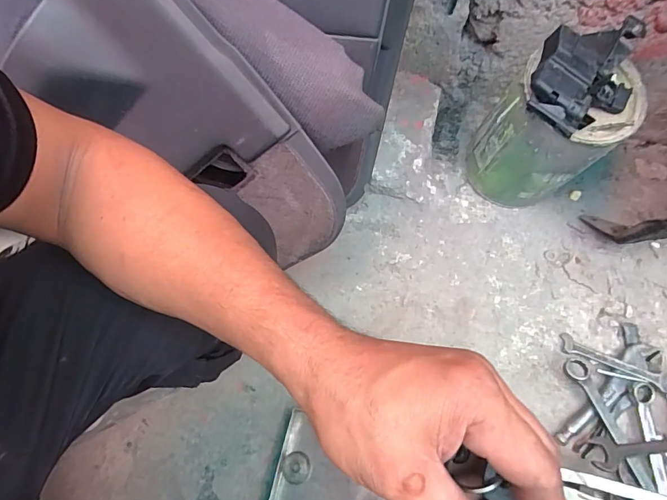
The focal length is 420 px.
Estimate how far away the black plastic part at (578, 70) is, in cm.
54.4
